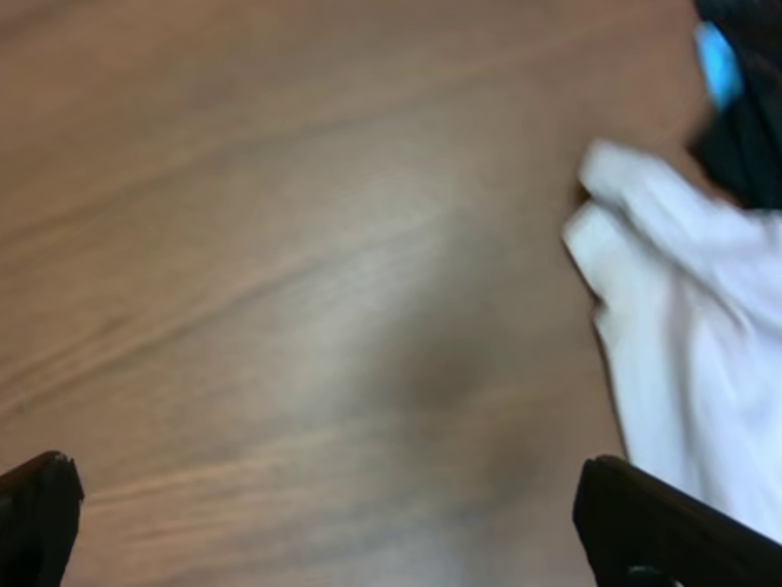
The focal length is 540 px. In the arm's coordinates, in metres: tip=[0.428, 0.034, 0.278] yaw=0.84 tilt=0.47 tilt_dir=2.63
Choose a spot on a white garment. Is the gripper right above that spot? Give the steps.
White garment: at (726, 284)
Where the gripper would land: (374, 347)
Gap right in the image ≈ 0.201 m
Gap up in the image ≈ 0.042 m
Image right, in the arm's axes = (cos(yaw), sin(yaw)) = (cos(0.84), sin(0.84)) = (0.667, 0.745)
Image up, in the arm's axes = (-sin(yaw), cos(yaw)) = (-0.745, 0.667)
Move = gap right * image right + gap up * image up = 0.201 * (0.667, 0.745) + 0.042 * (-0.745, 0.667) = (0.103, 0.178) m
Goal = tip + move = (0.428, 0.034) + (0.103, 0.178) = (0.531, 0.212) m
Length of the move = sqrt(0.103^2 + 0.178^2) = 0.206 m
Lined up (within 0.02 m)? 0.206 >= 0.02, so no
